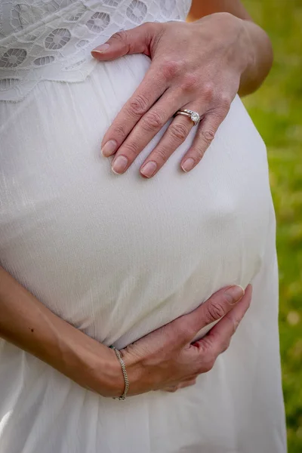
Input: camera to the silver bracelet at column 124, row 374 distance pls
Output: Around 33.7 inches
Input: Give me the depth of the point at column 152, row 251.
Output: Around 33.1 inches
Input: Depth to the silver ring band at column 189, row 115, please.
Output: Around 34.1 inches
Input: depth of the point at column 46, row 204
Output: Around 32.1 inches
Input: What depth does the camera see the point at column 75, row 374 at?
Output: Around 33.0 inches
